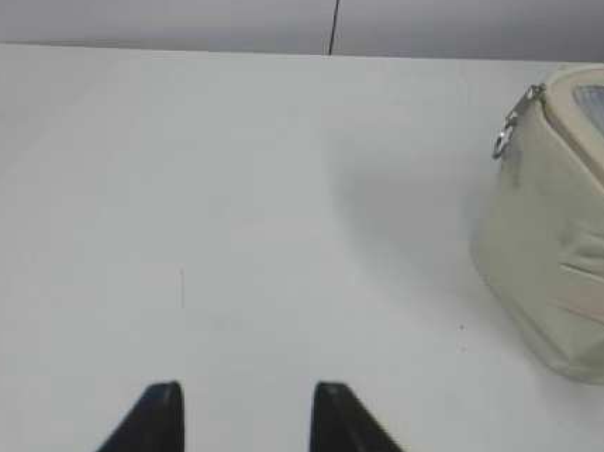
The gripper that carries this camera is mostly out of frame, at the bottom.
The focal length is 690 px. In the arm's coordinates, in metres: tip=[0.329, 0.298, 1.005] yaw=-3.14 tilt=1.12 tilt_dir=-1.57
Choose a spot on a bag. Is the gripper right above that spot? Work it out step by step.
Bag: pixel (582, 237)
Going straight down, the gripper lands: below the image
Offset right in the image ≈ 0.187 m
Offset up in the image ≈ 0.208 m
Image right, in the arm's axes = (cos(yaw), sin(yaw)) = (cos(-3.14), sin(-3.14)) = (-1.000, -0.002)
Image up, in the arm's axes = (-sin(yaw), cos(yaw)) = (0.002, -1.000)
Move = offset right × image right + offset up × image up = 0.187 × (-1.000, -0.002) + 0.208 × (0.002, -1.000) = (-0.187, -0.208) m
Goal = tip + move = (0.329, 0.298) + (-0.187, -0.208) = (0.142, 0.090) m
Length of the move = √((-0.187)² + (-0.208)²) = 0.280 m
Lined up (within 0.02 m)? 0.280 ≥ 0.02, so no
